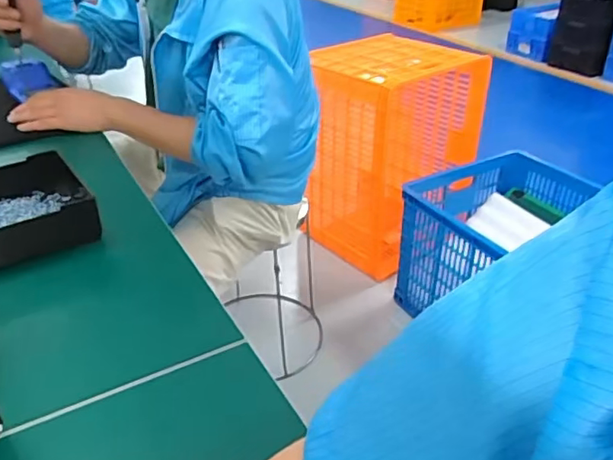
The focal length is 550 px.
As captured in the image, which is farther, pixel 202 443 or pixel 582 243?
pixel 202 443

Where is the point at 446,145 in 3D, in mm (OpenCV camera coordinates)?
(465, -282, 1831)

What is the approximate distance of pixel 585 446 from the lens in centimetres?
17.7

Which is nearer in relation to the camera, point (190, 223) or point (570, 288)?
point (570, 288)

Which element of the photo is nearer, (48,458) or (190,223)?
(48,458)

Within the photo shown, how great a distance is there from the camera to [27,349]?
0.507 m

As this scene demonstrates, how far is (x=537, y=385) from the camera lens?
21.1 centimetres

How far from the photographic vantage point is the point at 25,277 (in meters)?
0.590

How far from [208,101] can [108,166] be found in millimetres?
198

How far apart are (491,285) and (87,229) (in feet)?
1.650

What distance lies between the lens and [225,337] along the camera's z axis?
1.687ft

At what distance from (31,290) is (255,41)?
476 millimetres

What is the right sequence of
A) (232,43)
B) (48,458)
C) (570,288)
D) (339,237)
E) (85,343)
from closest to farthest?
(570,288) < (48,458) < (85,343) < (232,43) < (339,237)

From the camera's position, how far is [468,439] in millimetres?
224

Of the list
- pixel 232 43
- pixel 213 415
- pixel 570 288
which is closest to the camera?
pixel 570 288

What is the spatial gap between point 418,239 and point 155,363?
3.610 ft

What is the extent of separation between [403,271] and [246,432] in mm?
1164

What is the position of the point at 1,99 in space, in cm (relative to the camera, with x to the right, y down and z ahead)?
(-54.8, -23.5, 99.9)

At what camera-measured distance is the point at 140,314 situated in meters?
0.562

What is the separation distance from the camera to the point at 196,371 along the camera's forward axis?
1.591 feet

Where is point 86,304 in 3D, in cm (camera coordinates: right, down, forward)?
(-22.6, 7.6, 57.1)

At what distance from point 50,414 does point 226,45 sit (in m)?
0.586

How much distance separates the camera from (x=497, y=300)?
241mm
